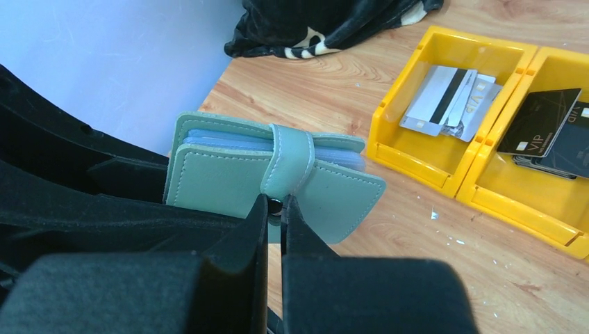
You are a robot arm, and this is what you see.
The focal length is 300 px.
Q: Length of the yellow bin seen at (x=393, y=140) (longest side)?
A: 18.2 centimetres
Q: Give your best guess for how wide the yellow bin seen at (x=393, y=140) is.
A: 11.9 centimetres
Q: Now determine: the card holder seen at (x=219, y=177) or the yellow bin seen at (x=393, y=140), which is farther from the camera?
A: The yellow bin
